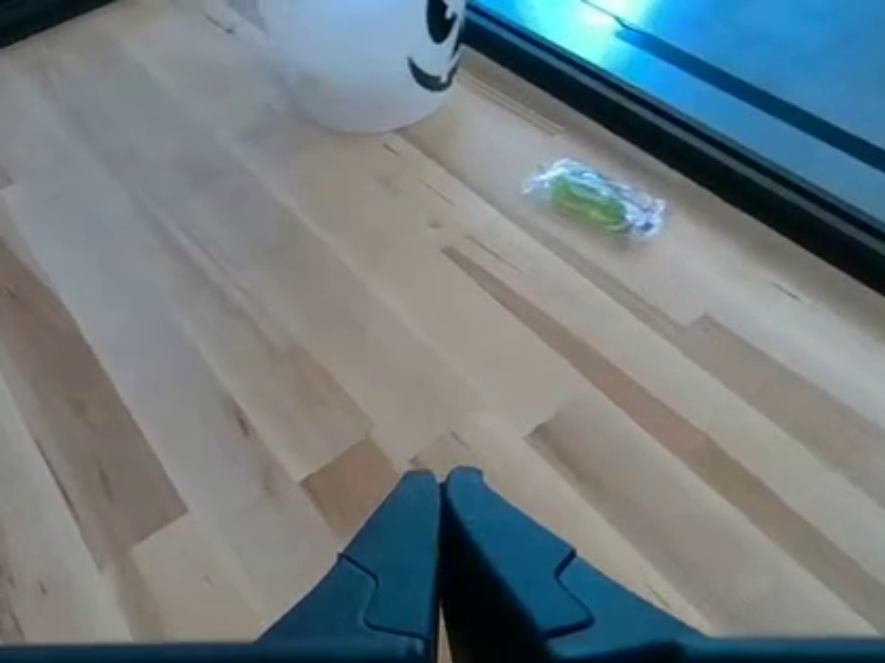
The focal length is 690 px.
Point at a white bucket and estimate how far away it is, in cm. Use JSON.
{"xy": [368, 51], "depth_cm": 38.6}
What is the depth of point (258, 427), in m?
0.317
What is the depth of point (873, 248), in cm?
32.5
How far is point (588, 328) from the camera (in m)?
0.331
